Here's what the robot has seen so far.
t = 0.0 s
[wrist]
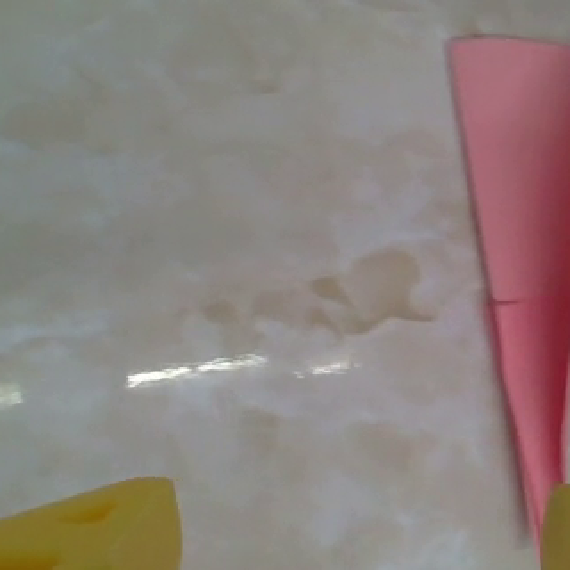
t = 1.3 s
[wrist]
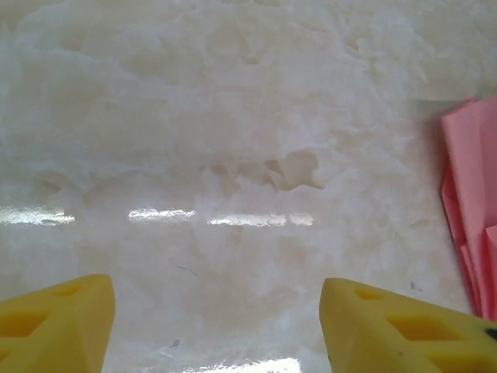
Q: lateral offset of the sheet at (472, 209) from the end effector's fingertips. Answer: 196 mm right.
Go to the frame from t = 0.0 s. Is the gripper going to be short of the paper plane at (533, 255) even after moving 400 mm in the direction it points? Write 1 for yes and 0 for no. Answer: 0
